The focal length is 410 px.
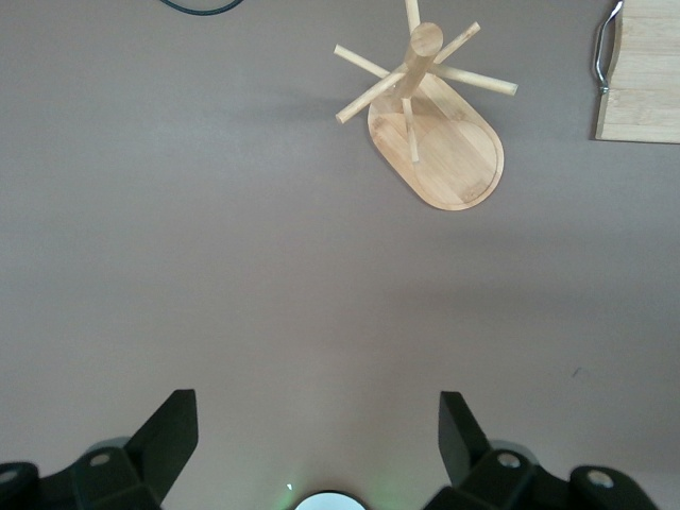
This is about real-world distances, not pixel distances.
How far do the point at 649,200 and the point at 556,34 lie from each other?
0.901 feet

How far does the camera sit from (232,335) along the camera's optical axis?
2.194 feet

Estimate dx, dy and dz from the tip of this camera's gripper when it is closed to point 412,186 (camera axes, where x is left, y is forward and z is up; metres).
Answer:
(-0.111, 0.437, 0.169)

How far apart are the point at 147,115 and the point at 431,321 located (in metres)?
0.534

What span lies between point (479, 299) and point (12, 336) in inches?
30.44

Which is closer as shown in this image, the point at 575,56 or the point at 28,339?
the point at 575,56

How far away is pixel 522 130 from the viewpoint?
0.588 meters

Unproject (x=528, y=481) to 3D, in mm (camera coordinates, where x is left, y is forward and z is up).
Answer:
(-44, 98, -53)

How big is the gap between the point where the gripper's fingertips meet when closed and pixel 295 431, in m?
0.586

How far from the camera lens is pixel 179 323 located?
2.195 ft

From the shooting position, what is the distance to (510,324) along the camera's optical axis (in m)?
0.644

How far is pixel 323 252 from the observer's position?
63.6 centimetres

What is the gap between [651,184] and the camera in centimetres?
59.4

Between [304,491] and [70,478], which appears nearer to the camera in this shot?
[70,478]

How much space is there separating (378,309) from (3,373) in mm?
651

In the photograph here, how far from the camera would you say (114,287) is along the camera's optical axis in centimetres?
66.2

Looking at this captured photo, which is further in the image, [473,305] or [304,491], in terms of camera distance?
[304,491]

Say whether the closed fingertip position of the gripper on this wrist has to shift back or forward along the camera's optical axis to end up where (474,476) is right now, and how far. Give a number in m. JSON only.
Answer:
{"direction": "back", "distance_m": 0.065}

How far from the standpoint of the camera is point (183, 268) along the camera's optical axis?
65.0 centimetres

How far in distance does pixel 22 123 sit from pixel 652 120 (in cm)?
91.3

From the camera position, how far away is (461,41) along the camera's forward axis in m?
0.426

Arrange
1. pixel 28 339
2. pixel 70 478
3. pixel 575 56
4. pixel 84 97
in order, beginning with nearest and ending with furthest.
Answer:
pixel 70 478 < pixel 575 56 < pixel 84 97 < pixel 28 339

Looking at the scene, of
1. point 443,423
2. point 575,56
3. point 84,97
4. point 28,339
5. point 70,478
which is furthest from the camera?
point 28,339

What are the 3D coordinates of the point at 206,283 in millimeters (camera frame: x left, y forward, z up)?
(217, 654, -38)

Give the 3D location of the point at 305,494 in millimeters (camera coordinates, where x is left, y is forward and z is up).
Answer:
(67, 721, -415)

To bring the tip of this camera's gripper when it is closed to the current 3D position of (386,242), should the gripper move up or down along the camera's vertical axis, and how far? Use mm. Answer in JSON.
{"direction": "up", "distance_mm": 88}

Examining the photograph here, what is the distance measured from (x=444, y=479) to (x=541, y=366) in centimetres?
25.7
